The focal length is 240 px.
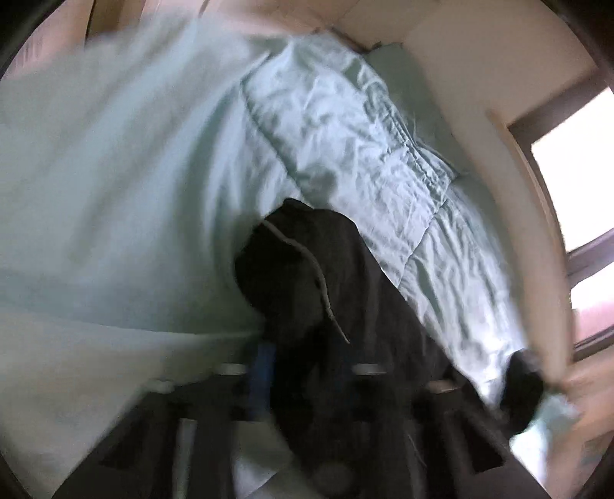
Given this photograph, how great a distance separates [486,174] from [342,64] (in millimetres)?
529

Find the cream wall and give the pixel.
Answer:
(480, 69)

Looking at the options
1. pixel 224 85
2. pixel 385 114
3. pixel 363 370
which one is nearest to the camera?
pixel 363 370

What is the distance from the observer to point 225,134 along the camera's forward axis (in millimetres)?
131

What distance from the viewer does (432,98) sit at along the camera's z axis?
1.482 ft

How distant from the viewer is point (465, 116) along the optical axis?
0.464 meters

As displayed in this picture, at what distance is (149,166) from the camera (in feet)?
0.318

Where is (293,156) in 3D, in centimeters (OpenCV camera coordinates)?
(-0.9, -7.7, 16.1)

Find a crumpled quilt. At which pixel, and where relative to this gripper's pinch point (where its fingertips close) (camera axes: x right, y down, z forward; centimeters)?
(345,146), offset (3.9, -14.4, 7.4)

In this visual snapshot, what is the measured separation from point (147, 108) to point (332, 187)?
14.6cm

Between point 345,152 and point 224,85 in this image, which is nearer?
point 224,85

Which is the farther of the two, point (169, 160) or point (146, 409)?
point (169, 160)

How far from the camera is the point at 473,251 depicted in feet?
1.061

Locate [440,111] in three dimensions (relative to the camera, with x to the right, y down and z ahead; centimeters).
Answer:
(36.0, -39.7, 45.7)

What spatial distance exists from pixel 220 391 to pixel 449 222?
350 millimetres

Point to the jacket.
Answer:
(307, 269)

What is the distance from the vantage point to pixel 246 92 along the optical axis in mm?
153

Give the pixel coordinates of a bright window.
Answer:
[576,154]

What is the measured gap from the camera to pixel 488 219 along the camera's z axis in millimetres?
439

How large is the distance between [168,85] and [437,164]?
16.48 inches

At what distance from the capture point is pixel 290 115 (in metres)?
0.173
